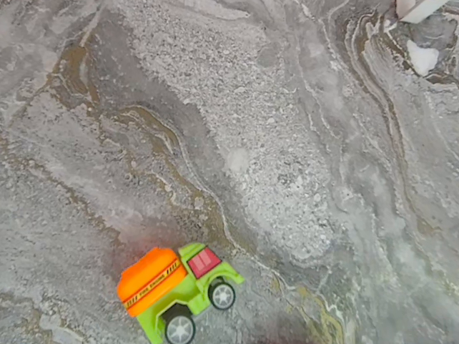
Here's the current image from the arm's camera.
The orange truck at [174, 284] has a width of 4.1cm.
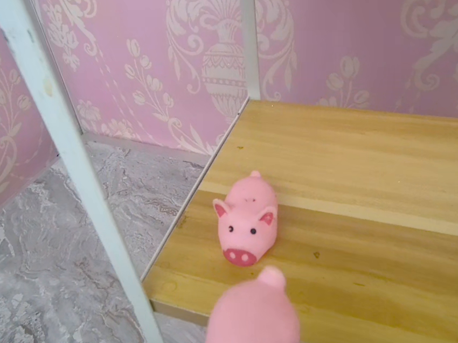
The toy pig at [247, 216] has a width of 3.0cm.
